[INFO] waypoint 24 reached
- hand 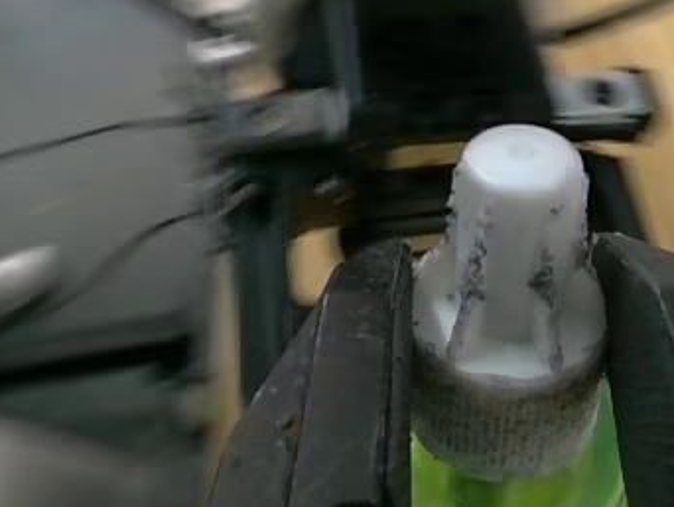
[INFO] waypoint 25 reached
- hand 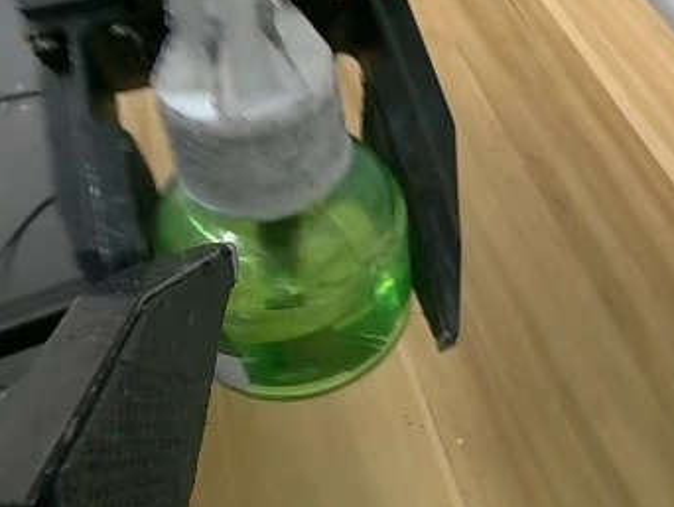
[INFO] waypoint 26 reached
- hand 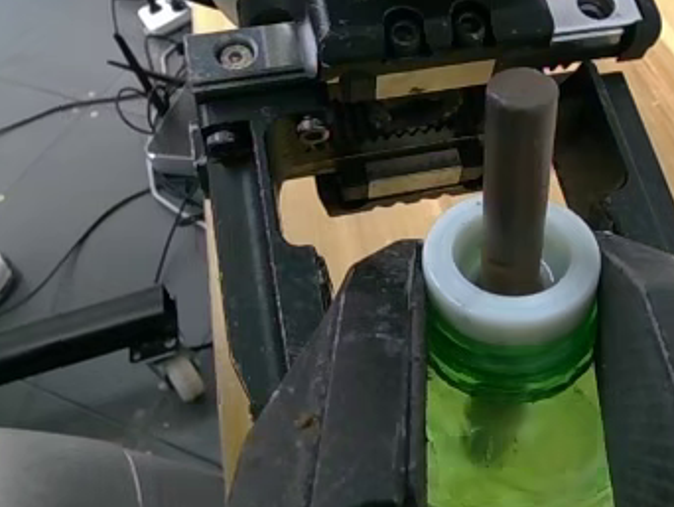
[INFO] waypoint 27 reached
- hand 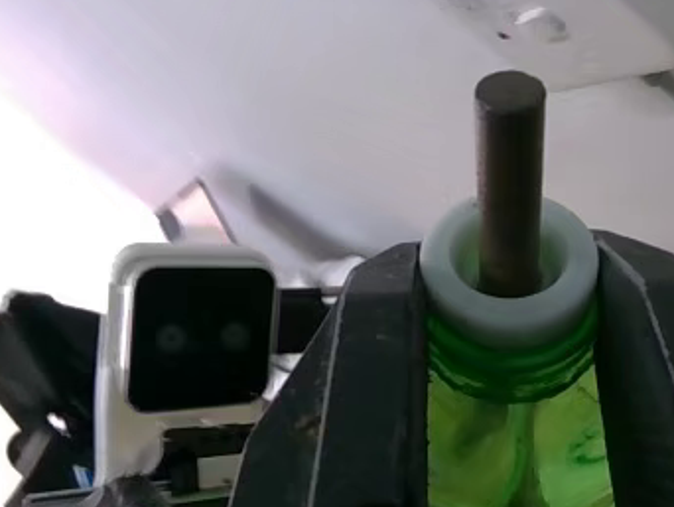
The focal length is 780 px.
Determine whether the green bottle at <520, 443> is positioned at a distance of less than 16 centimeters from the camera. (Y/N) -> Y
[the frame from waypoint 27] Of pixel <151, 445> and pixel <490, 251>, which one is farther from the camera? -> pixel <151, 445>
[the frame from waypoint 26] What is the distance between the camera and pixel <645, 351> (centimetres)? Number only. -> 7.2
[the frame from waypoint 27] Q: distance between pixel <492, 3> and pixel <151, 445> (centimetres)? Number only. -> 18.4
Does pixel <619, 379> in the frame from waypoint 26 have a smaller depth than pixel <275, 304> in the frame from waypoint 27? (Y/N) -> Y
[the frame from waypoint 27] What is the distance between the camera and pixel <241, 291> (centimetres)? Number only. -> 22.6
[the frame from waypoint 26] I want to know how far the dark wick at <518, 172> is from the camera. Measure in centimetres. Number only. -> 7.7
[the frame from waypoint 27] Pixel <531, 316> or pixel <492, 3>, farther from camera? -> pixel <492, 3>
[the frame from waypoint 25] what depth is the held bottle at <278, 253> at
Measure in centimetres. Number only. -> 12.6
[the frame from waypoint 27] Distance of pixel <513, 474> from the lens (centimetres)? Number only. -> 9.9
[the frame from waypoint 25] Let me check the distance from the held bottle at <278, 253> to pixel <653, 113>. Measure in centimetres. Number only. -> 28.0
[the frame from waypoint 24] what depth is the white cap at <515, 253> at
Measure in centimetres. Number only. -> 8.3
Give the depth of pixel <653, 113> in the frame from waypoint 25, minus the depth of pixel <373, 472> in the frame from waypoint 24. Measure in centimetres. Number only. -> 28.3
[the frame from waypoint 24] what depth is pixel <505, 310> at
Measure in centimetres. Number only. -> 8.7
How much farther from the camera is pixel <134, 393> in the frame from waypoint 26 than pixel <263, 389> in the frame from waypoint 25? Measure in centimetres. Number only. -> 88.6
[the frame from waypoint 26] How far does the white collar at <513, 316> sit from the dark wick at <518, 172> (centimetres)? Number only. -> 1.6
